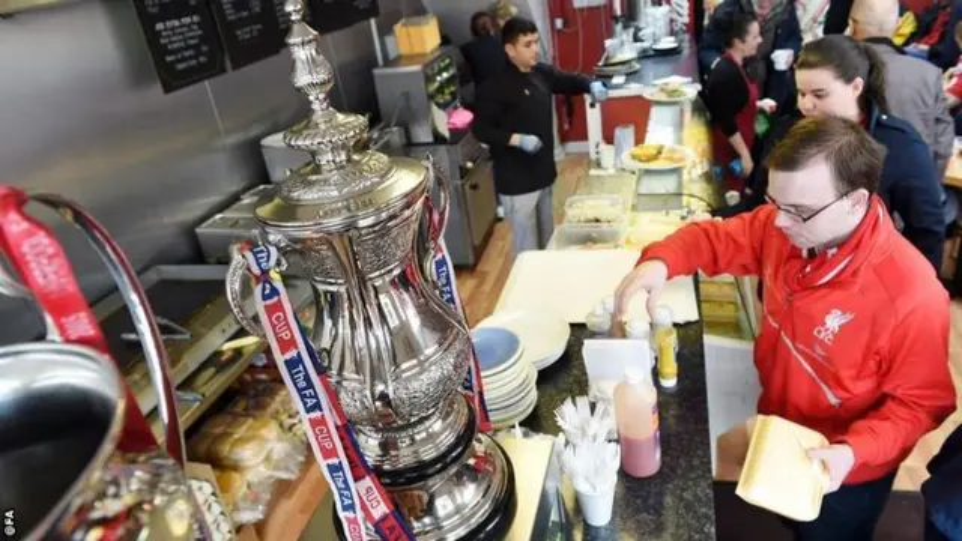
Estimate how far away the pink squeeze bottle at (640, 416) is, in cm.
124.0
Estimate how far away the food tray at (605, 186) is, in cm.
279.5
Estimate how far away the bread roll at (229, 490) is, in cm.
257.0
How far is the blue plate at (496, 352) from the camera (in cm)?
145.8
